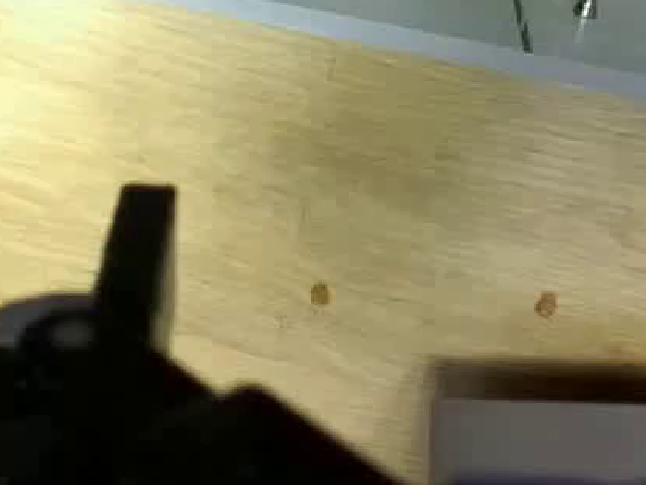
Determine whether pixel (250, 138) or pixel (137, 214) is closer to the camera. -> Pixel (137, 214) is in front.
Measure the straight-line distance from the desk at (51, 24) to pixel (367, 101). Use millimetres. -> The distance is about 131 mm.
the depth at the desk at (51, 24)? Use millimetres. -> Approximately 447 mm.
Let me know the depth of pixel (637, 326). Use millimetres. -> I'd estimate 494 mm.
